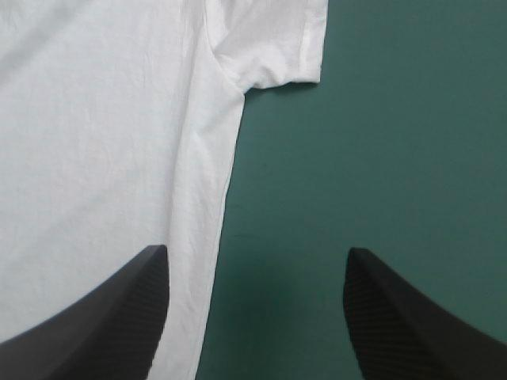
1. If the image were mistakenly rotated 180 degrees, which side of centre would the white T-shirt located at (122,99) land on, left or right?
right
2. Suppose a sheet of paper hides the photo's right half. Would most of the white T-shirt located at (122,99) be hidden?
no
